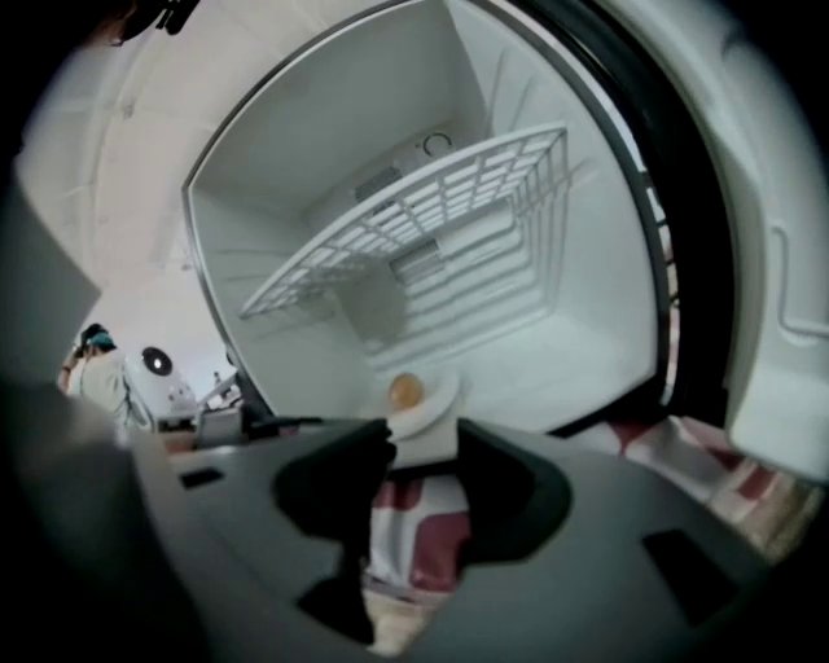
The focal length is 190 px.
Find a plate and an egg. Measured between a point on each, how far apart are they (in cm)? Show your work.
Plate: at (438, 405), depth ~ 21.9 cm
Egg: at (406, 389), depth ~ 23.9 cm
Offset across the image ~ 4.2 cm
Depth offset = 23.9 - 21.9 = 2.0 cm
Distance = sqrt(offset across the image**2 + depth offset**2) = sqrt(4.2**2 + 2.0**2) = 4.7 cm
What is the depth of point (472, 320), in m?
0.325
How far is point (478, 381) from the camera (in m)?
0.232
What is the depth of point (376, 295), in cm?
34.1
